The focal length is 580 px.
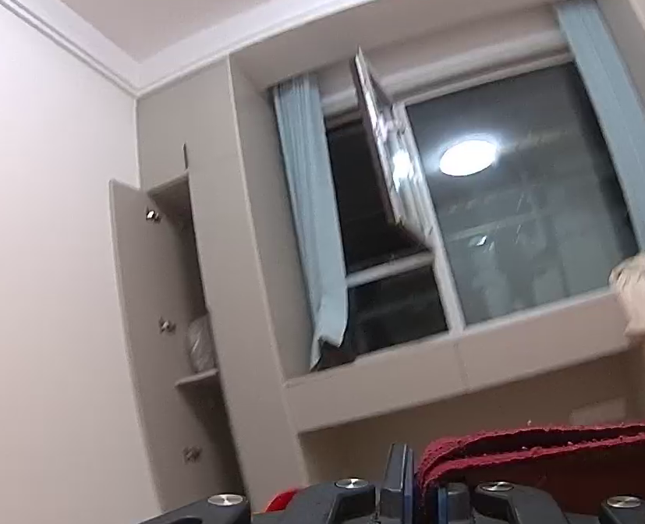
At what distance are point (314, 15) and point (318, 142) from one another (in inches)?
26.24

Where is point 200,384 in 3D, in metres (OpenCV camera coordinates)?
(-0.573, 0.548, 2.601)

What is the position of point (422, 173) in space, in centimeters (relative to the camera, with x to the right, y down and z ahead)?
(52.6, -47.9, 308.0)

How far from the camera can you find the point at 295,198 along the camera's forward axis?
114.77 inches

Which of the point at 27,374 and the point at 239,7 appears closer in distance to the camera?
the point at 27,374

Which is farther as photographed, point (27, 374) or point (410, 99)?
point (410, 99)

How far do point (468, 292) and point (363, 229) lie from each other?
2.053 feet

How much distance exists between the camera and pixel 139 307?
7.980ft

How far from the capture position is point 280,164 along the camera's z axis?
2963mm

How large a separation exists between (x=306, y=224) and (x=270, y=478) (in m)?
1.212

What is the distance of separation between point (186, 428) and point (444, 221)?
1650 mm

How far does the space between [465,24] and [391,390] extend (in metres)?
1.921

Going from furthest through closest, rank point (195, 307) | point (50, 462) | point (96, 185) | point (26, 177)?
point (195, 307) → point (96, 185) → point (26, 177) → point (50, 462)

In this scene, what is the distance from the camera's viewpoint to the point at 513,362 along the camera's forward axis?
201.3 cm

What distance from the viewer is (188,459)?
2.359 m

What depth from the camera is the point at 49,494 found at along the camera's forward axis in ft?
5.396

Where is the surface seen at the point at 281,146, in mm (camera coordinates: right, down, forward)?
(-223, -603, 3026)

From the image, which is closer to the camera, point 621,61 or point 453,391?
point 453,391

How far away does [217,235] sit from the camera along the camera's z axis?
252.7cm

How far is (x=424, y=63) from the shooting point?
297.8 cm

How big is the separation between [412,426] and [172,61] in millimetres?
2177

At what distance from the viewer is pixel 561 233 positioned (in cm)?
280.7

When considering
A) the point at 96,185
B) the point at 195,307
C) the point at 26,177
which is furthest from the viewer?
the point at 195,307
